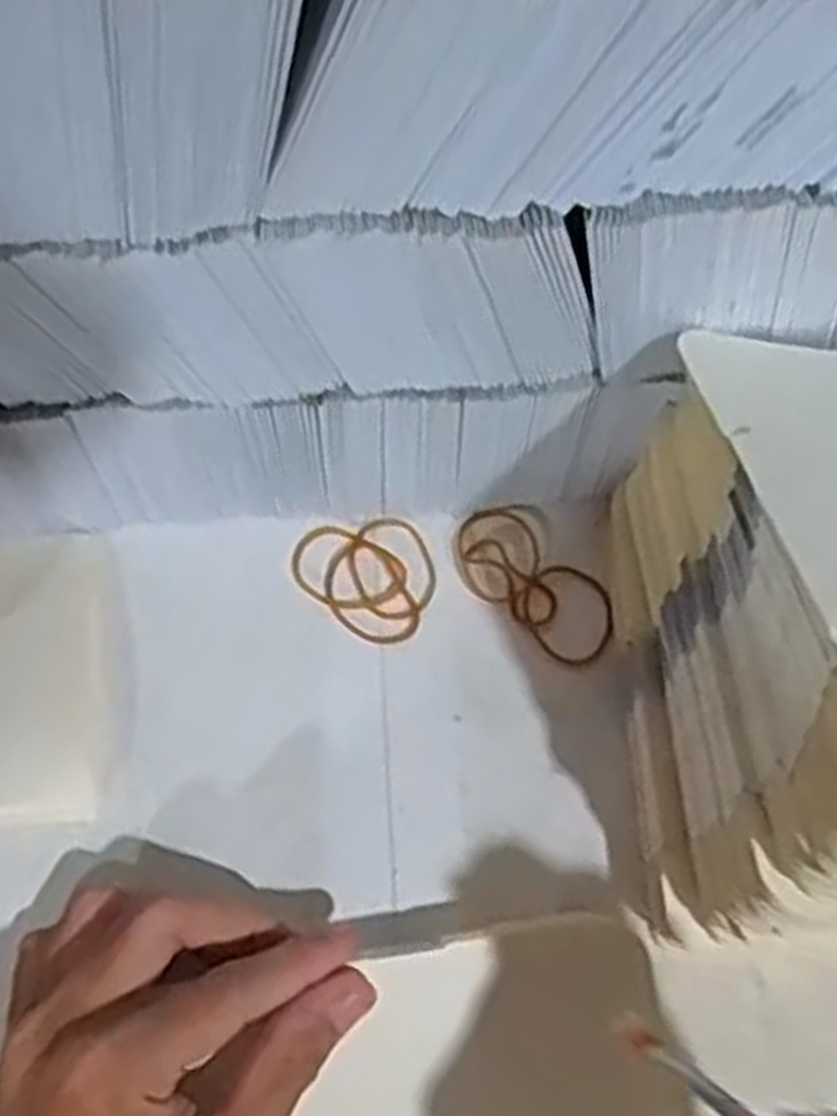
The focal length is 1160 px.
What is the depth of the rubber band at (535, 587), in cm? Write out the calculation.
Endpoints: (468, 515), (601, 658)
Actual size ~ 7.1 cm
Apparent size = sqrt((601 - 468)**2 + (658 - 515)**2) = 195 px
Distance = focal length * actual size / apparent size = 1160 * 7.1 / 195 = 42.2 cm
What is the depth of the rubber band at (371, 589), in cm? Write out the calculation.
Endpoints: (289, 574), (437, 574)
Actual size ~ 5.4 cm
Apparent size = 437 - 289 = 148 px
Distance = focal length * actual size / apparent size = 1160 * 5.4 / 148 = 42.3 cm
